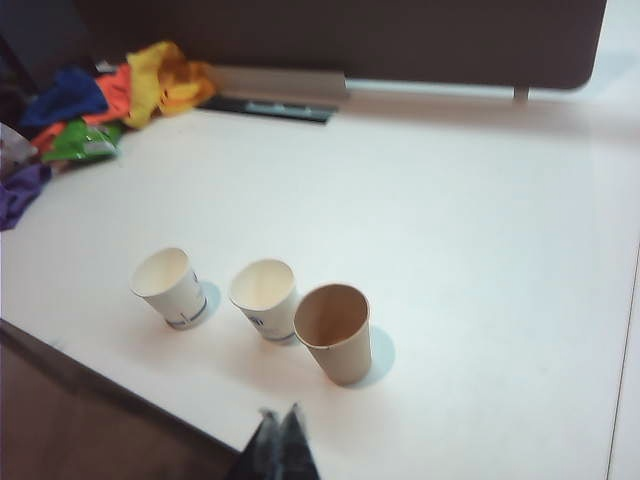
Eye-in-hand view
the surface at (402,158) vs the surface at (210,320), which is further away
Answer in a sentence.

The surface at (402,158), it's more distant.

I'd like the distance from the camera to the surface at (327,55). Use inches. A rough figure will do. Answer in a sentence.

I'd say 35 inches.

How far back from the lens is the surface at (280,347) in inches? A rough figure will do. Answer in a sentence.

I'd say 21 inches.

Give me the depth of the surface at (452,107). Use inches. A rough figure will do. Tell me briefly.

Around 32 inches.

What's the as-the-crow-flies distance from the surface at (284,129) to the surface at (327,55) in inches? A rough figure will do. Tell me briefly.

About 7 inches apart.

